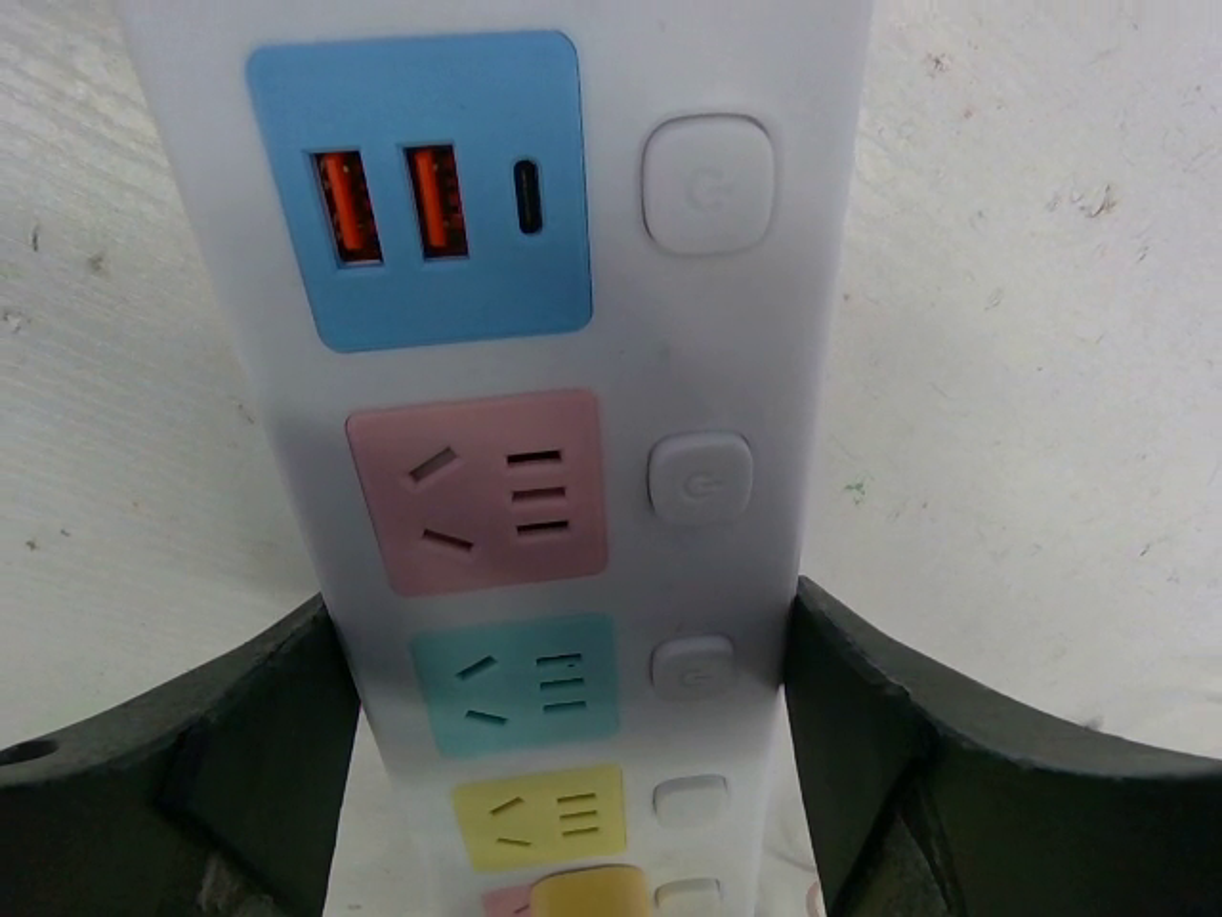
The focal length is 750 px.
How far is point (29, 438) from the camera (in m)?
0.123
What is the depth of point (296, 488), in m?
0.102
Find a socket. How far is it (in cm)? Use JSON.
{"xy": [482, 488], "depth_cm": 10.5}
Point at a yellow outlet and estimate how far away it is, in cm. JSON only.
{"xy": [562, 816], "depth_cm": 15.1}
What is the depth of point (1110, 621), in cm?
19.6
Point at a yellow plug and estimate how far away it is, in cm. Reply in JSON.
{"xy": [613, 889], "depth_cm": 16.8}
